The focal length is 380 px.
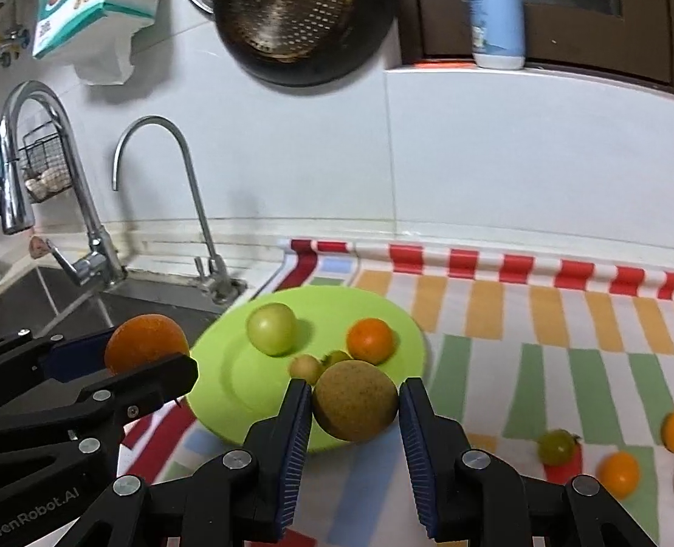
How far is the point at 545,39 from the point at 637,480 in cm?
46.4

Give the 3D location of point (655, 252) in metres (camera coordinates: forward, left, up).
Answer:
(0.341, -0.394, 0.031)

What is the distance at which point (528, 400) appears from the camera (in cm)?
27.1

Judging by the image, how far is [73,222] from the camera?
75.2cm

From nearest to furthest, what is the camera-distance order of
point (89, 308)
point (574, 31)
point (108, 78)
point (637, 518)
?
point (637, 518), point (574, 31), point (108, 78), point (89, 308)

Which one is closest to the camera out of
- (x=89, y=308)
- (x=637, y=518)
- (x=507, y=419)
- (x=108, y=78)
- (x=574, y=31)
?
(x=637, y=518)

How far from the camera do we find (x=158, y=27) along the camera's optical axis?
16.68 inches

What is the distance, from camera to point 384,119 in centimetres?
40.5

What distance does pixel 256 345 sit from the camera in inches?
13.45

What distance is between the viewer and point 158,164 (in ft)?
1.830

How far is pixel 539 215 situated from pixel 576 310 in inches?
4.69

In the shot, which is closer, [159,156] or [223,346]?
[223,346]

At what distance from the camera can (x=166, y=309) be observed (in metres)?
0.506

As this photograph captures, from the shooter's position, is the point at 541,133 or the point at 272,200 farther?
the point at 272,200

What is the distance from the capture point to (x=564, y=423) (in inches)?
9.51

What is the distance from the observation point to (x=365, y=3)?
308 millimetres

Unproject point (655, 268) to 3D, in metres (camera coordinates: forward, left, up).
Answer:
(0.336, -0.388, 0.012)

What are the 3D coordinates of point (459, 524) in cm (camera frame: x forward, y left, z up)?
(5.8, -2.3, -4.9)

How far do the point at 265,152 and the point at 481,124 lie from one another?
0.277 m

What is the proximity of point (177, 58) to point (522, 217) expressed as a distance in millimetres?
516

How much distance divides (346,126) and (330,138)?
2.6cm

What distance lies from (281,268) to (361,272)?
0.116m

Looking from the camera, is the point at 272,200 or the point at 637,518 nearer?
the point at 637,518
